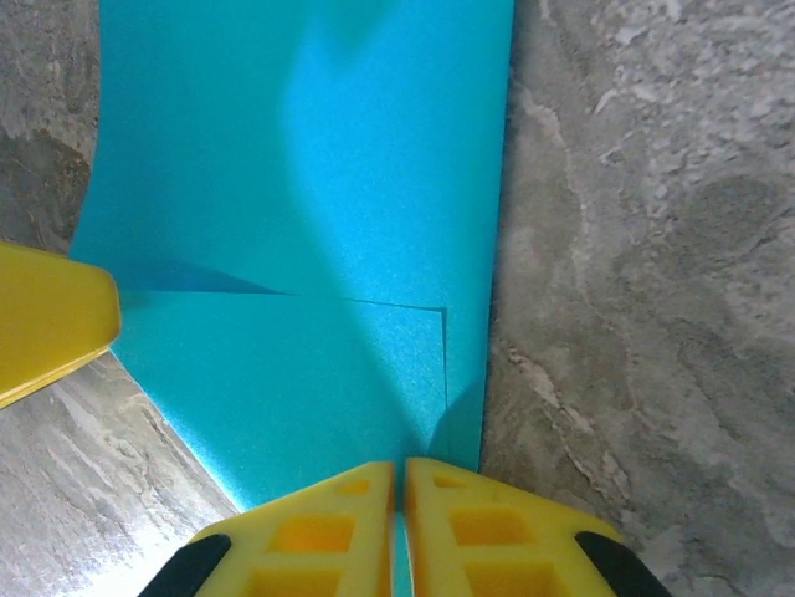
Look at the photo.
* **the part-folded turquoise paper @ (288,218) forward separation from the gripper tips along the tool axis (inches):** 0.9
* **the part-folded turquoise paper @ (288,218) side relative to gripper (left/right):** left
